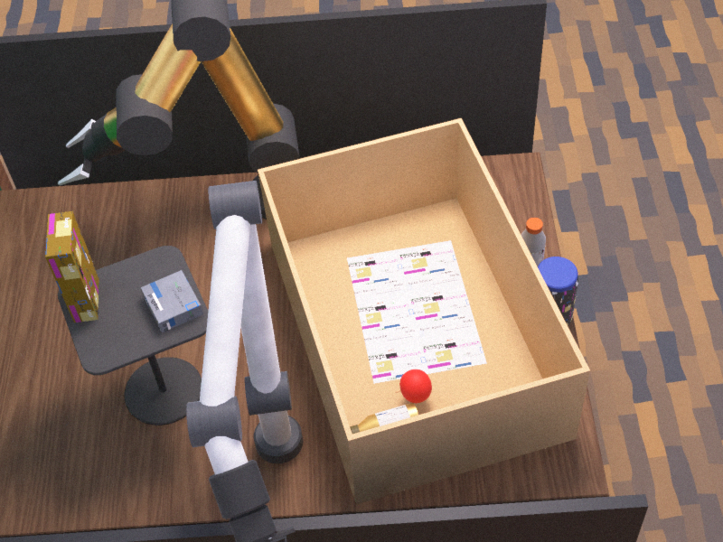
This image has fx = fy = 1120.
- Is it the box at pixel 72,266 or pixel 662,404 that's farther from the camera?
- Pixel 662,404.
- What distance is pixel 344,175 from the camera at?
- Around 215 cm.
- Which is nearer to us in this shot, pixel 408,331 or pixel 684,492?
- Pixel 408,331.
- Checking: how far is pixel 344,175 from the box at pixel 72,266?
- Around 62 cm.
